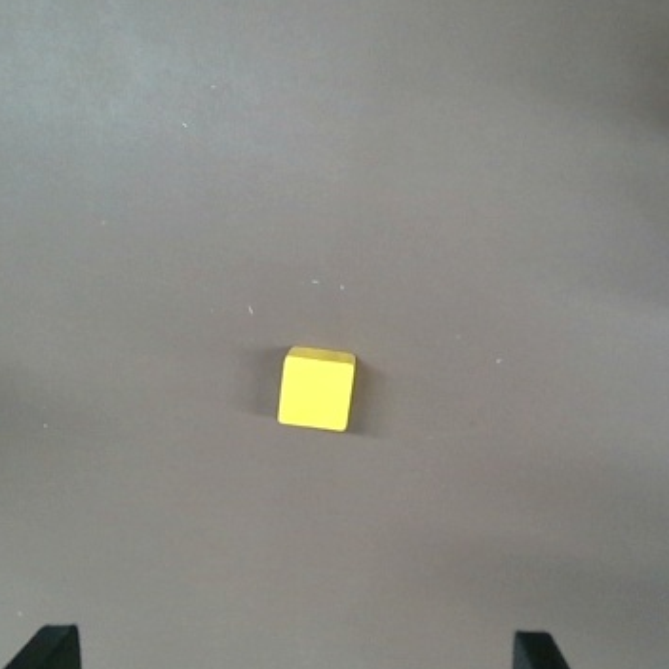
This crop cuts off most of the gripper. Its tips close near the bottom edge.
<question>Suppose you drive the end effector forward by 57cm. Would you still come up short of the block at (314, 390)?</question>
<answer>no</answer>
